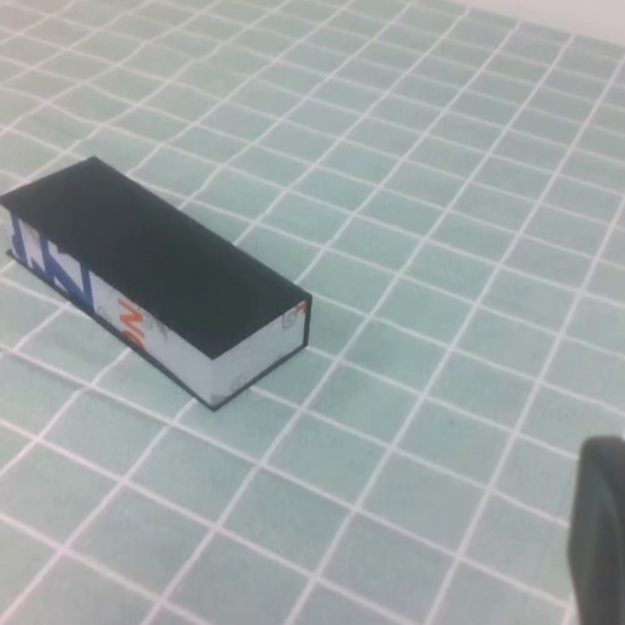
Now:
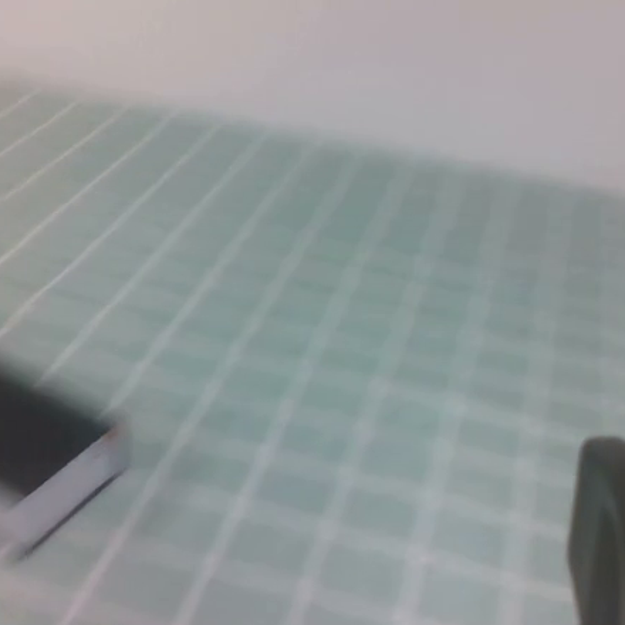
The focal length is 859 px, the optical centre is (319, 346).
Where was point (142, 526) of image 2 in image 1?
[322, 402]
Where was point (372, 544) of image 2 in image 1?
[559, 456]
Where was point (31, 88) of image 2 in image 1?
out of view
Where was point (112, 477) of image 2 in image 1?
[295, 351]
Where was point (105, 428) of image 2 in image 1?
[295, 300]
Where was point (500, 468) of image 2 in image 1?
out of view
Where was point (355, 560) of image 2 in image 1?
[539, 469]
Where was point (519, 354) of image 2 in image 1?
out of view
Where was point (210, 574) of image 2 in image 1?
[387, 460]
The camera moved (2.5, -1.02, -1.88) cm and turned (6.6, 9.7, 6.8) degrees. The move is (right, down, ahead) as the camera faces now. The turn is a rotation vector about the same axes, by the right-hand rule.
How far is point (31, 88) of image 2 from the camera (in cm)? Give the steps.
In image 1: out of view, so can't triangulate
Depth by eye ~ 89.8 cm
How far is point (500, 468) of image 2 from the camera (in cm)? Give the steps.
In image 1: out of view, so can't triangulate
Depth by eye ~ 49.3 cm
